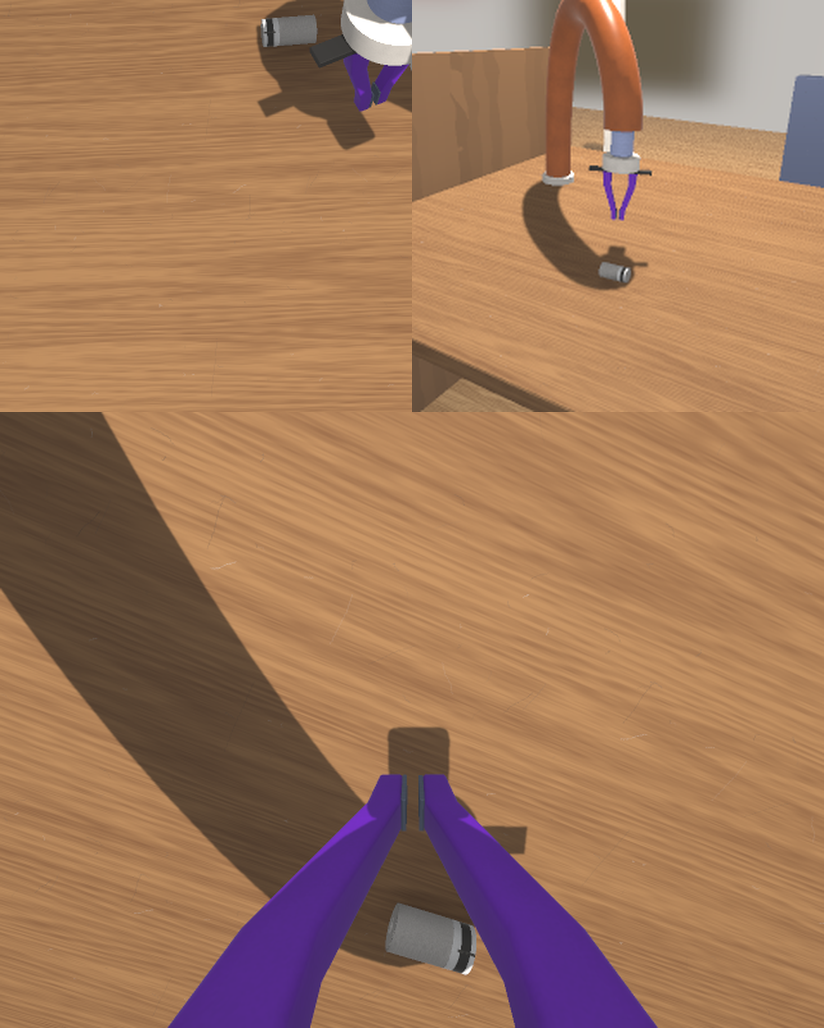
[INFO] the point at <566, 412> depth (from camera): 143 millimetres
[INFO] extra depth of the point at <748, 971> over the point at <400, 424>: 75 millimetres
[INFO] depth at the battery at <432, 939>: 193 millimetres
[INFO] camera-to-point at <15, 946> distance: 234 millimetres
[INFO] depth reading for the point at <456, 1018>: 240 millimetres
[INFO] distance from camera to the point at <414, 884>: 210 millimetres
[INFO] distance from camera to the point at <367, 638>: 170 millimetres
